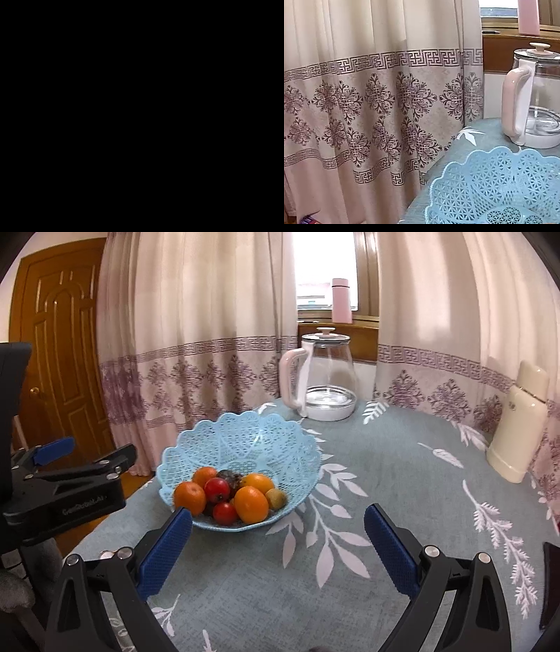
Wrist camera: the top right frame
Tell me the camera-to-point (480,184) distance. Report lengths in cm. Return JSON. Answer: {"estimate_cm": 30.3}
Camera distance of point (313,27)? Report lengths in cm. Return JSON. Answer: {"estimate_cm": 83.6}
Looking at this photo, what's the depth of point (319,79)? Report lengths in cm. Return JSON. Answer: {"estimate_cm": 88.9}
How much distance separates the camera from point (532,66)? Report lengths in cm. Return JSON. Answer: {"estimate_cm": 41.6}
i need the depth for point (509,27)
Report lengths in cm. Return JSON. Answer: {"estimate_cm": 73.5}
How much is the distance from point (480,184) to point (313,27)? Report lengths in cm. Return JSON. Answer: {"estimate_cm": 84.4}
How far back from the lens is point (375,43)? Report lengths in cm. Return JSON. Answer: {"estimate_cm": 69.8}
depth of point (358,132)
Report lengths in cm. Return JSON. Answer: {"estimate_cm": 79.5}
